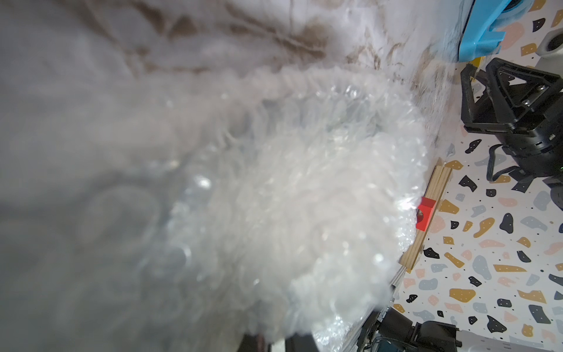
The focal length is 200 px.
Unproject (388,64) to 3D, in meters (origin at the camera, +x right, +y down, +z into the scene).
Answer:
(0.077, -0.075, 0.137)

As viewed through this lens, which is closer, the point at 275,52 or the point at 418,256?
the point at 275,52

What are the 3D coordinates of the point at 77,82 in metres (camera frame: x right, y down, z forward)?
(-0.041, -0.019, 0.041)

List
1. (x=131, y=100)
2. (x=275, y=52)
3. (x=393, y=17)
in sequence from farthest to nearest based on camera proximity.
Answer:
(x=393, y=17)
(x=275, y=52)
(x=131, y=100)

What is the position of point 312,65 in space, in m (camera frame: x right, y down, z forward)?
(0.015, -0.046, 0.084)

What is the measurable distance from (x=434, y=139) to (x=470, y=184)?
0.38m

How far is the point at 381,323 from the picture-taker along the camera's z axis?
1.434ft

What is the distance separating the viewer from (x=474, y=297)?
583mm

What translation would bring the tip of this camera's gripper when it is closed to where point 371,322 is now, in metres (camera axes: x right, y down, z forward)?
(0.201, 0.238, 0.328)

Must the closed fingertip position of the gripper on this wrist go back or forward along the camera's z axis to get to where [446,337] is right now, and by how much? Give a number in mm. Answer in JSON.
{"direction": "forward", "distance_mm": 274}

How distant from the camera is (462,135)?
0.57 m

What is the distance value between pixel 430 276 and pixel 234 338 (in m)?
0.81

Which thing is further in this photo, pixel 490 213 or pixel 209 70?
pixel 490 213

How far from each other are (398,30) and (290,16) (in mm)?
106

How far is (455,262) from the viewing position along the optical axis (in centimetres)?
60.4

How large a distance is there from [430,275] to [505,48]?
2.089 ft

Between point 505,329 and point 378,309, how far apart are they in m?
0.45

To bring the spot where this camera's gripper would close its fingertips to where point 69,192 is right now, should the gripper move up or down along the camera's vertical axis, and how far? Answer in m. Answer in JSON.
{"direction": "up", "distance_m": 0.048}

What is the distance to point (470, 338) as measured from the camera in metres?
0.36

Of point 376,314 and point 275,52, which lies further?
point 376,314

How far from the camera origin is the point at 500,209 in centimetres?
53.4

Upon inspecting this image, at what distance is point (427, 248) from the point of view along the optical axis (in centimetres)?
64.7

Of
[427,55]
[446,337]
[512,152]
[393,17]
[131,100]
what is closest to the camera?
[131,100]

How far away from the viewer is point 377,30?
0.12m

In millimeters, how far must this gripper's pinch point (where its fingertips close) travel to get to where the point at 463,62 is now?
404

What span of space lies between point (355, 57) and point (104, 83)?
0.11 m

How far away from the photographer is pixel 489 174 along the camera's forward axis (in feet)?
1.74
